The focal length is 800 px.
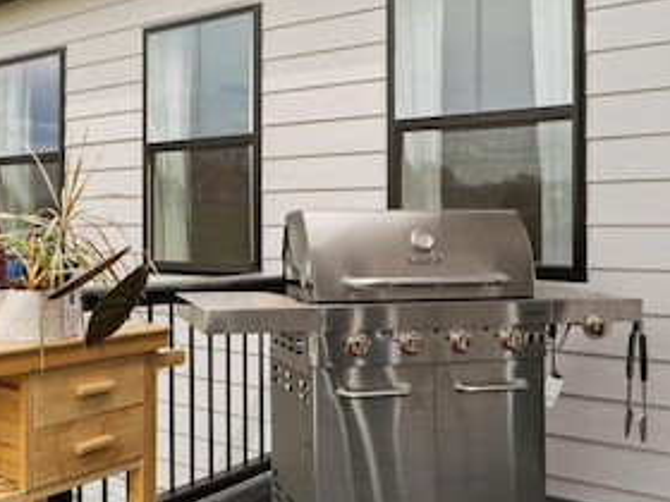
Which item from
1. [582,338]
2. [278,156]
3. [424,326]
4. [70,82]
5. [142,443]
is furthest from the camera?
[70,82]

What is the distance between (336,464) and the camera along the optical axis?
2469mm

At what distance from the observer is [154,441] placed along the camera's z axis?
1966mm

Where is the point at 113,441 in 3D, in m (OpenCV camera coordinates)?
(-0.52, 0.44, 1.82)

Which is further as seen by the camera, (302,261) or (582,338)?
(582,338)

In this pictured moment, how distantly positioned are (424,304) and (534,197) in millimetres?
1086

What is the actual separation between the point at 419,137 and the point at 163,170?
1.58 m

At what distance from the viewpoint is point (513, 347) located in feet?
8.64

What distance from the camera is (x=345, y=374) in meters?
2.48

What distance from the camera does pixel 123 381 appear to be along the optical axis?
186 centimetres

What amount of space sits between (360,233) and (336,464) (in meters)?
0.72

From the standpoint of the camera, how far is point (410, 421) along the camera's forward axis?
2537 millimetres

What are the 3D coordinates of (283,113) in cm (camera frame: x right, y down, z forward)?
(-27, -69, 399)

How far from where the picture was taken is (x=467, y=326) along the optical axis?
8.44 feet

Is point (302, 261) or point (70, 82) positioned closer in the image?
point (302, 261)

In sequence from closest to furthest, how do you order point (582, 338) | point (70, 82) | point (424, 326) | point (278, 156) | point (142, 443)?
point (142, 443) → point (424, 326) → point (582, 338) → point (278, 156) → point (70, 82)

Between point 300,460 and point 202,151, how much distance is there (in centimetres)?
218

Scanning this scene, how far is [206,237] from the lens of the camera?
430cm

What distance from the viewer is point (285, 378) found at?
275 cm

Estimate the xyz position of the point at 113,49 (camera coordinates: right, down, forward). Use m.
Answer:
(-1.33, -1.22, 4.63)

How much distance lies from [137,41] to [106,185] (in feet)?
2.88

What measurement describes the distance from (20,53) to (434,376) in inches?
153

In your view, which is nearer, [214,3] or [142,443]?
[142,443]
